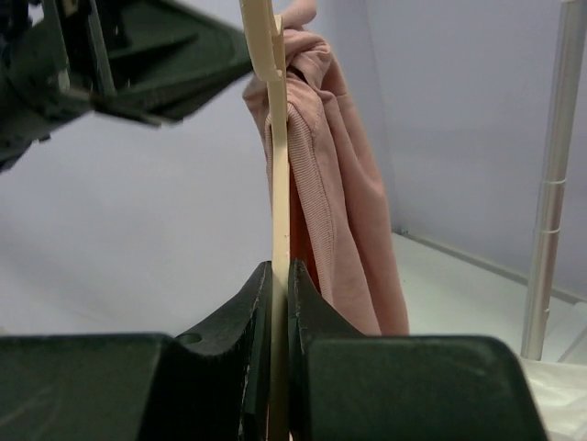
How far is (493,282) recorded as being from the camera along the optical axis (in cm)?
70.6

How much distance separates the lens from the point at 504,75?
60.5 centimetres

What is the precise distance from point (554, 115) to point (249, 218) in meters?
0.581

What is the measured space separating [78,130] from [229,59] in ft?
1.763

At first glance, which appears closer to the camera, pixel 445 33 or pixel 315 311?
pixel 315 311

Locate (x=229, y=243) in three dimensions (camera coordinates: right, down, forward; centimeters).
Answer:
(-14.2, 4.3, 78.6)

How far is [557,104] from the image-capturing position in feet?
1.063

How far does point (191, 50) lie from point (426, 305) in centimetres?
64.5

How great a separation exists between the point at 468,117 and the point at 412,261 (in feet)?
1.105

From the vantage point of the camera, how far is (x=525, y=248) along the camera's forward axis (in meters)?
0.700

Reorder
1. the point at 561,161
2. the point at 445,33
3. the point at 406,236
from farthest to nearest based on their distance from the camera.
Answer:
the point at 406,236
the point at 445,33
the point at 561,161

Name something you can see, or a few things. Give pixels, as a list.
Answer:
- hanger [278,183]
- shirt [339,220]

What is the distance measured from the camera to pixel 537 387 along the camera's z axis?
45.4cm

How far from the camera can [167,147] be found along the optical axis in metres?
0.675

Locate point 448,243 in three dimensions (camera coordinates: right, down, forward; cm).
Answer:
(37.2, 5.1, 88.1)

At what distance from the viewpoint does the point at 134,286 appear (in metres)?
0.712

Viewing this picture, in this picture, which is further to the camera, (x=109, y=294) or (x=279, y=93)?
(x=109, y=294)

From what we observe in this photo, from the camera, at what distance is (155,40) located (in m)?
0.190
